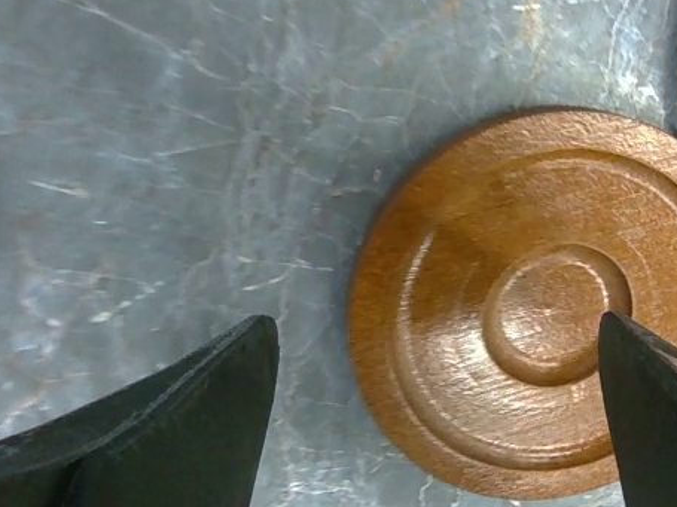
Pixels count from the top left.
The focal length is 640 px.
From where this photo was taken, how far away is the surface at [36, 191]? Measure in millimeters. Digits only.
166
In this picture, how far from the camera is the surface at [293, 180]? Measure in millimeters. Digits only.
163
Report the depth value at the surface at [347, 34]. Measure in millimeters. Digits only.
152
Give the depth of the surface at [674, 299] relative to the camera. Measure in millimeters. Digits only.
160
Looking at this photo, what's the depth of the surface at [331, 156]? Measure in millimeters. Digits only.
161
